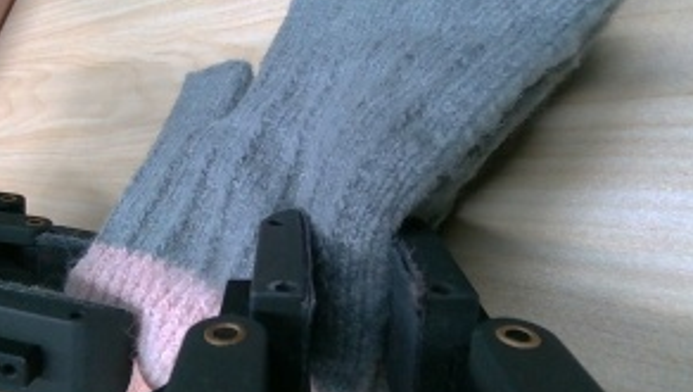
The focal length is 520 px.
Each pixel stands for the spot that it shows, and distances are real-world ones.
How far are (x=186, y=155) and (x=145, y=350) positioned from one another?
5.1 cm

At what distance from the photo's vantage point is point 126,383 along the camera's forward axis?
10.2 cm

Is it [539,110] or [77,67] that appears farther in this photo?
[77,67]

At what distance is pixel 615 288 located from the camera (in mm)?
99

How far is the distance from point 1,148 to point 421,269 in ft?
0.958

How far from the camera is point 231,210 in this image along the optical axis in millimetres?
106

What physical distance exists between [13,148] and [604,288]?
290mm

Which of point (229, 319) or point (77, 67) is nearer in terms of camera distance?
point (229, 319)

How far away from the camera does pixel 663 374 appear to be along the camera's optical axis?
91 mm

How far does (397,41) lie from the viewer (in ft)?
0.342

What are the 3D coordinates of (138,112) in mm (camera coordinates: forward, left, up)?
(210, 88, 35)

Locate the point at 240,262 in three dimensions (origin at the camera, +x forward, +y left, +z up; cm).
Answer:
(9.8, 2.0, -1.3)

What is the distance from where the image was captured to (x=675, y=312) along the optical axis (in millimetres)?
93

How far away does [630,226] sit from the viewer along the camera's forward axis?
0.102 metres

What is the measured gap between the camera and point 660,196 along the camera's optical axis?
102 mm

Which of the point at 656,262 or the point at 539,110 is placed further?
the point at 539,110

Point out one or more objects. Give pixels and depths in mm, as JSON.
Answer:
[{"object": "gloves", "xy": [380, 81], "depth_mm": 101}]

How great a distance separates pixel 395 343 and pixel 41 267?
113mm
